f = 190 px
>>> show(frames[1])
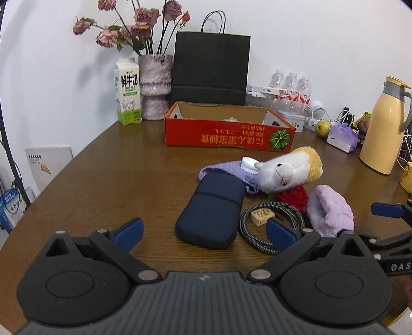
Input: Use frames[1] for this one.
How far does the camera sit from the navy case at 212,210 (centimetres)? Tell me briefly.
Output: Close to 23.8 cm.
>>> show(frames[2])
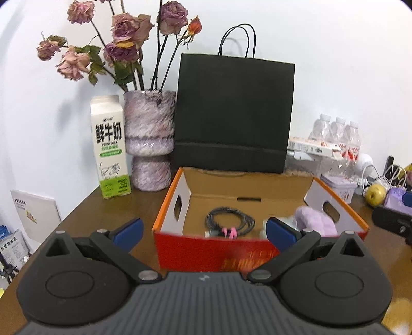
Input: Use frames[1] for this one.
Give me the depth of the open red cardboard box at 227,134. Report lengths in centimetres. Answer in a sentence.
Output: It's about 45.1 cm away.
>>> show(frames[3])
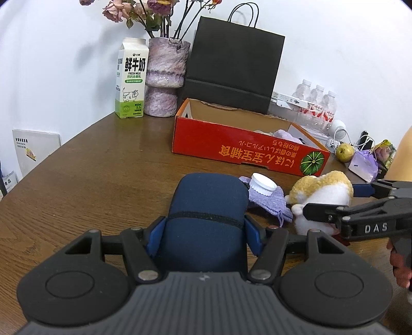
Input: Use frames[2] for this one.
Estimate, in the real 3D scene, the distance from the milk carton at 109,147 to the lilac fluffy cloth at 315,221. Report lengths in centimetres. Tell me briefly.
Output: Looks like 41.9 cm.
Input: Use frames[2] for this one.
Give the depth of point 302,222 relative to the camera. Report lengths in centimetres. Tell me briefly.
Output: Around 26.7 cm.
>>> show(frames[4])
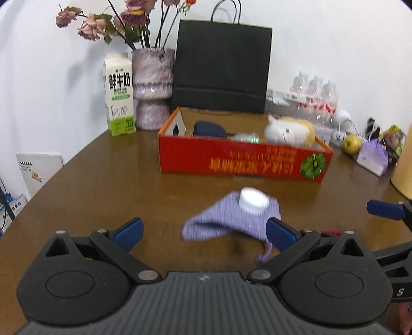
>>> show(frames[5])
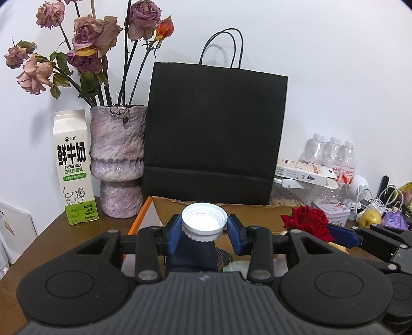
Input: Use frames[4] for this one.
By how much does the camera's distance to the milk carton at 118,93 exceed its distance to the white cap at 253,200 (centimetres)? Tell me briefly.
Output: by 20.2 cm
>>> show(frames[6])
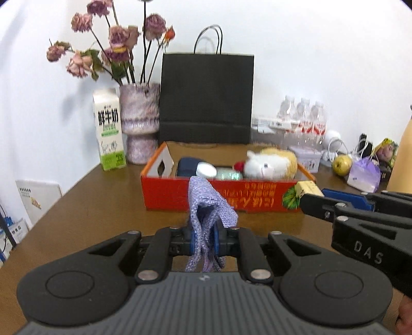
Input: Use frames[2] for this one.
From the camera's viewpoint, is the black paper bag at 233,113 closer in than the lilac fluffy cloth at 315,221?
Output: Nope
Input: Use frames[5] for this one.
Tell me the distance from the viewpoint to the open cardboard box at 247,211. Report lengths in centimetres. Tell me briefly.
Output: Close to 37.3 cm.
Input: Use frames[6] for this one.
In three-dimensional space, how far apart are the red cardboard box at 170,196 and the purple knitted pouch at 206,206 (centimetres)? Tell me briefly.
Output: Approximately 22.5 cm.
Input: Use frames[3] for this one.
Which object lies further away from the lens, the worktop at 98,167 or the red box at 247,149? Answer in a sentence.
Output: The red box is farther.
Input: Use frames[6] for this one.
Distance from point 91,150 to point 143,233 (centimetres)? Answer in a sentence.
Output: I get 54.5 cm.
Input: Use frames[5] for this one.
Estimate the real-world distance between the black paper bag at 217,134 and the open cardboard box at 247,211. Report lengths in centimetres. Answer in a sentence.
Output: The distance is about 16.4 cm.
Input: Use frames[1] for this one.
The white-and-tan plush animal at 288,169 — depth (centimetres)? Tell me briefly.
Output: Approximately 23.8 cm.
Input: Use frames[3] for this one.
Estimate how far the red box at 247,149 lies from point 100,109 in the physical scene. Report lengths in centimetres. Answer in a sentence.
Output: I'd say 60.3 cm.
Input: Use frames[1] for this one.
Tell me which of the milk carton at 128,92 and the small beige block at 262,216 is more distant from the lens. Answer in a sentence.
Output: That would be the milk carton.
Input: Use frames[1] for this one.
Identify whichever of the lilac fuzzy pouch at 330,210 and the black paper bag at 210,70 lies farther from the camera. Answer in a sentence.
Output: The black paper bag is further.
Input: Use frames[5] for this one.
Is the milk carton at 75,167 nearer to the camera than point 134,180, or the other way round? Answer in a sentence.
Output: Pretty sure it's the milk carton at 75,167.
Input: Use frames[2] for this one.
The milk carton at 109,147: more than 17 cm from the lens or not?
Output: Yep
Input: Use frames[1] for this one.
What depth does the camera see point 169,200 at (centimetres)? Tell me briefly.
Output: Looks like 29.4 cm.
